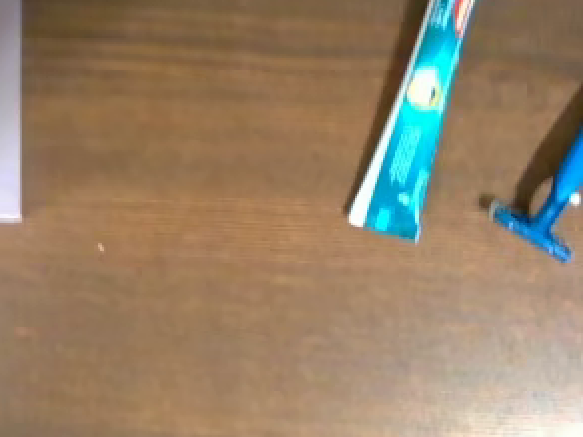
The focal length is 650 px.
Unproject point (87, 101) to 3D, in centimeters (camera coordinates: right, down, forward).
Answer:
(-10.5, -6.0, 32.7)

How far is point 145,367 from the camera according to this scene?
32.5cm

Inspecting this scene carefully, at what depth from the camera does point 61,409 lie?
32.4 centimetres

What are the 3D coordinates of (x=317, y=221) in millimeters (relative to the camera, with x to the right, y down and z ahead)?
(13, 1, 326)

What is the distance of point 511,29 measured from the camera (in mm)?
328

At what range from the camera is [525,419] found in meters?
0.324

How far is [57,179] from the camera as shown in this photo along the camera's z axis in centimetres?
32.7

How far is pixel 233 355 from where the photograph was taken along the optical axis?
0.325 metres

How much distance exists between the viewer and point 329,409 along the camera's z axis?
1.063 feet

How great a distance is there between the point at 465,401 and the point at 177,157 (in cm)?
18.5

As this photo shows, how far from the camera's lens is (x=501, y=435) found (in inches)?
12.74

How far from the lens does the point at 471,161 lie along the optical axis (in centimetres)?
32.6

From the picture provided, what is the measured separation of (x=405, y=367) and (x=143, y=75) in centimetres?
19.6

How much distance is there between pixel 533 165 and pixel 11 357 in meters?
0.278

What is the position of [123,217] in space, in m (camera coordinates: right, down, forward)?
(-0.085, -0.001, 0.326)

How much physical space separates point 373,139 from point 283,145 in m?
0.045

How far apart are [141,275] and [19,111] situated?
0.348 feet

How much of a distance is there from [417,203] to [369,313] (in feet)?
0.193
